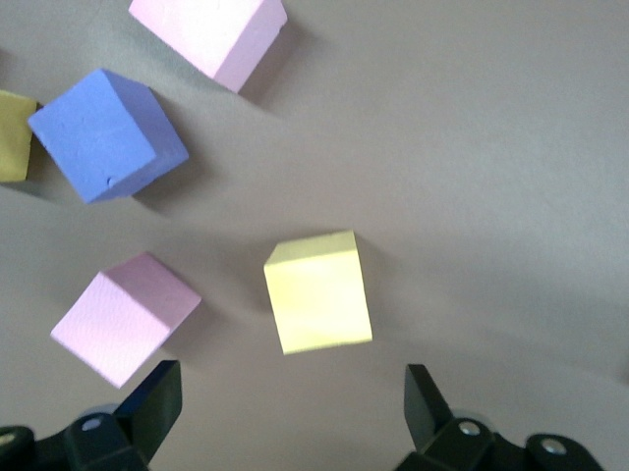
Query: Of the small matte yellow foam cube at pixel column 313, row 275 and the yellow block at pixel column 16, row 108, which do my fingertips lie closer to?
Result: small matte yellow foam cube
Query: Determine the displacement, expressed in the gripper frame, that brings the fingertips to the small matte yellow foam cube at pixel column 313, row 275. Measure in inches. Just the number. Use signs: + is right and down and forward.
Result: [0.3, -1.3, 2.9]
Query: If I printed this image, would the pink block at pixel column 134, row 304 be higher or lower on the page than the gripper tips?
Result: higher
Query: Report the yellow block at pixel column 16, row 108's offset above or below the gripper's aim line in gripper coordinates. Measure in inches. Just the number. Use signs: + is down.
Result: -5.8
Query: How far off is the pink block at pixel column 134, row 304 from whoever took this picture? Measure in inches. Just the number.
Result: 9.7
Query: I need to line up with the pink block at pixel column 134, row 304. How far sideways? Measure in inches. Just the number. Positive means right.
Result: -4.3
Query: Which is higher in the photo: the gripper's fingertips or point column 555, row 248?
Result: point column 555, row 248
